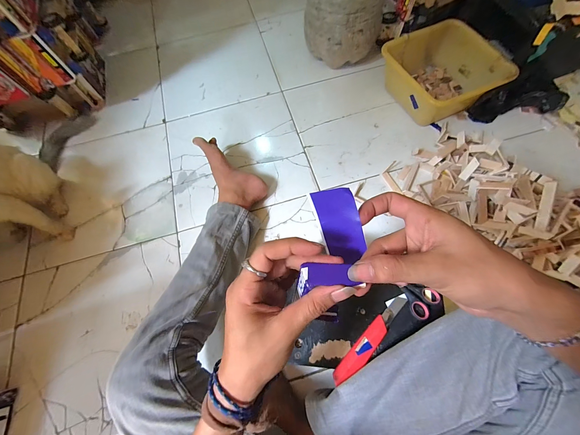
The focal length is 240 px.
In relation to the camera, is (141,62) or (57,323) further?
(141,62)

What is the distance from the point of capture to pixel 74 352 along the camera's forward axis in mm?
545

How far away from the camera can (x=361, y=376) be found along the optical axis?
36.2cm

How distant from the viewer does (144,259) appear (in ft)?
2.039

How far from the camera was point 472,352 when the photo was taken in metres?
0.296

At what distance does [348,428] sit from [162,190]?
0.679 meters

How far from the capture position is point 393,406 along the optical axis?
341 millimetres

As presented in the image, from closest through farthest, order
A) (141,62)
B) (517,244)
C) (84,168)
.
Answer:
1. (517,244)
2. (84,168)
3. (141,62)

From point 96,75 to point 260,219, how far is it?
77.0 cm

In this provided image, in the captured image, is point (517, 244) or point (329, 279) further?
point (517, 244)

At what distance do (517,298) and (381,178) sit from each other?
530mm

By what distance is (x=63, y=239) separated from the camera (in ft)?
2.108

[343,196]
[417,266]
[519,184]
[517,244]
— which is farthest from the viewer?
[517,244]

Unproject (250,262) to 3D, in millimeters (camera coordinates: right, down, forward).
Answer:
(-33, 37, 202)

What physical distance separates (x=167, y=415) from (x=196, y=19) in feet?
4.180

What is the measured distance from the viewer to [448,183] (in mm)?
616

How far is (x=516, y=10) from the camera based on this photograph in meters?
0.606

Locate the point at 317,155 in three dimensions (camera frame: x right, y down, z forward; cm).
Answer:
(8.0, -18.0, 71.0)

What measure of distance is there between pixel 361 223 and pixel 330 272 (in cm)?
5.8

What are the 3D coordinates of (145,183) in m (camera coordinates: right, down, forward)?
(-0.422, -0.100, 0.714)

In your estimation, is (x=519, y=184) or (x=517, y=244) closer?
(x=519, y=184)

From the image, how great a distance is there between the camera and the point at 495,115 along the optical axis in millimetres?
701

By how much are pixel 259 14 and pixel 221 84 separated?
40.5 cm
